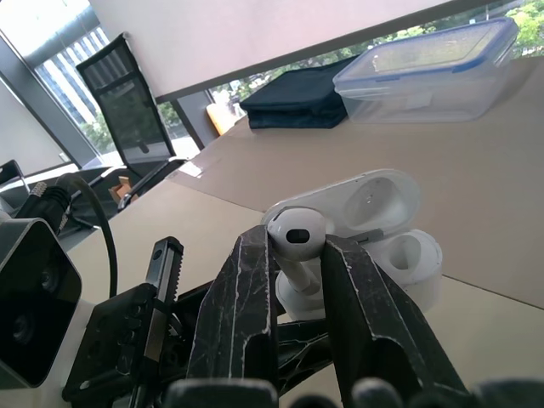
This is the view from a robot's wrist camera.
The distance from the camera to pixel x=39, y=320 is 11 cm.
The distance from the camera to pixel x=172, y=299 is 15 cm.
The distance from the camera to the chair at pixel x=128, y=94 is 131 cm.
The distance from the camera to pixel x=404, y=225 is 13 cm.
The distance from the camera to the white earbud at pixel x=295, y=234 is 9 cm.
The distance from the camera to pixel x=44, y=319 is 11 cm.
